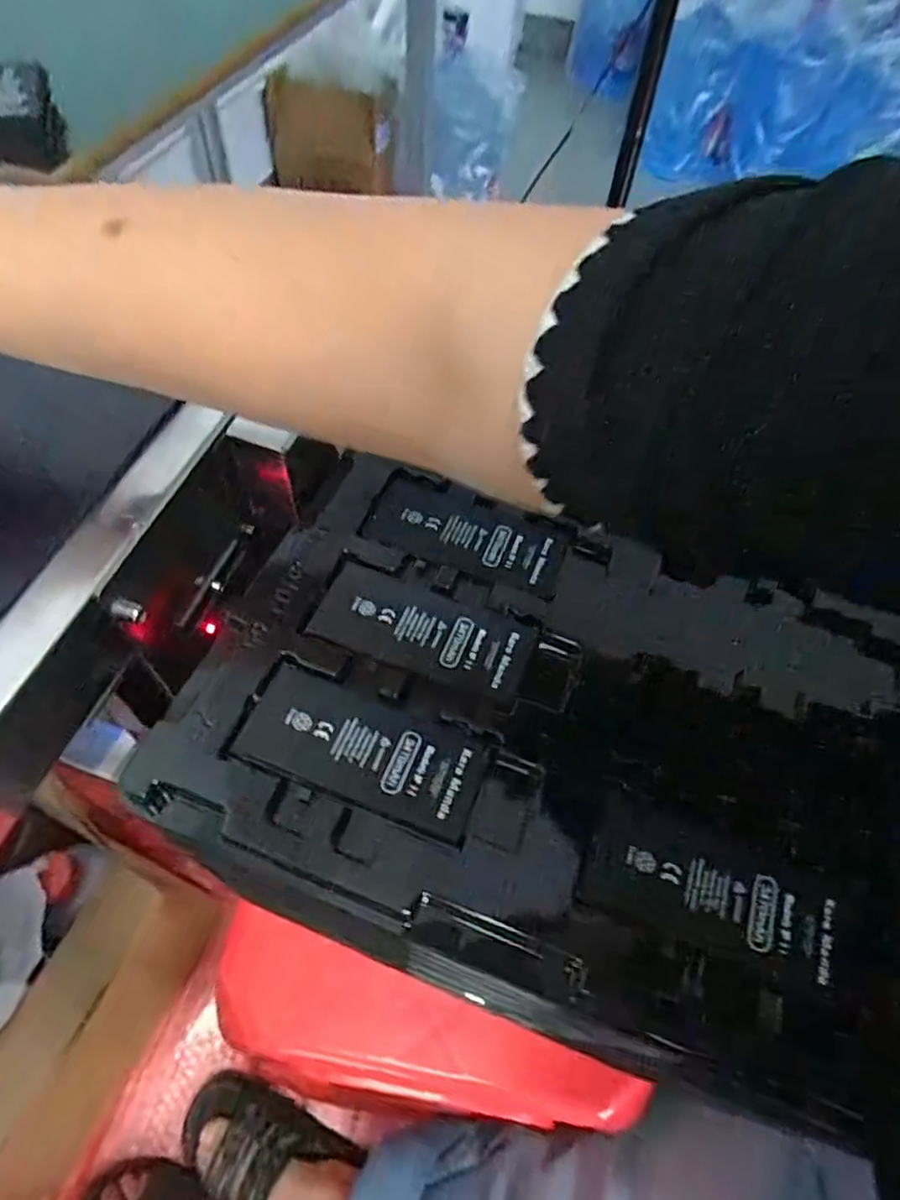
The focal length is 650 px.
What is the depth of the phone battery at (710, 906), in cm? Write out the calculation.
Opposite edges: (591, 844), (836, 947)
True span ≈ 10.1 cm
Span in pixels = √((836 - 591)² + (947 - 844)²) = 266 px
Depth = focal length · true span / span in pixels = 650 · 10.1 / 266 = 24.7 cm
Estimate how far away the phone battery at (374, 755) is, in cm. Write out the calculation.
Opposite edges: (256, 703), (478, 795)
True span ≈ 10.0 cm
Span in pixels = √((478 - 256)² + (795 - 703)²) = 240 px
Depth = focal length · true span / span in pixels = 650 · 10.0 / 240 = 27.1 cm
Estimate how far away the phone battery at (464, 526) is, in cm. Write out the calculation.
Opposite edges: (375, 501), (561, 566)
True span ≈ 10.0 cm
Span in pixels = √((561 - 375)² + (566 - 501)²) = 197 px
Depth = focal length · true span / span in pixels = 650 · 10.0 / 197 = 33.0 cm
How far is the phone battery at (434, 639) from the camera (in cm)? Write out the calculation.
Opposite edges: (323, 597), (524, 668)
True span ≈ 9.9 cm
Span in pixels = √((524 - 323)² + (668 - 597)²) = 213 px
Depth = focal length · true span / span in pixels = 650 · 9.9 / 213 = 30.2 cm
